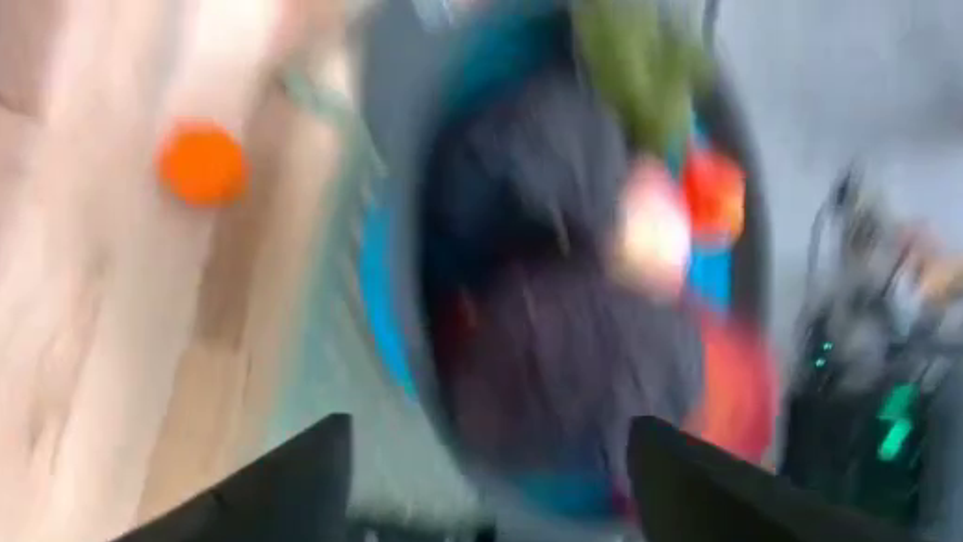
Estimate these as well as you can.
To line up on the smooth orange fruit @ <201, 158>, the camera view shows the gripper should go up.
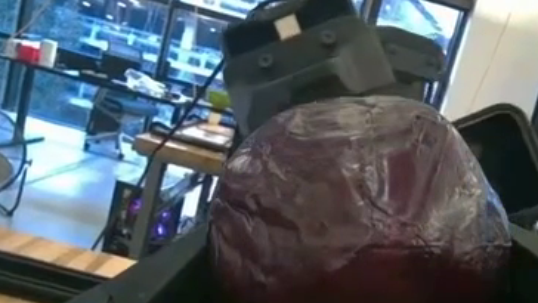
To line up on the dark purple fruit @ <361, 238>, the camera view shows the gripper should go up.
